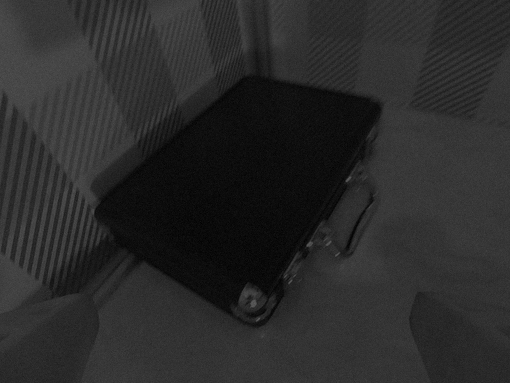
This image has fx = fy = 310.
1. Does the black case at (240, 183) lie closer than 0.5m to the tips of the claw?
Yes.
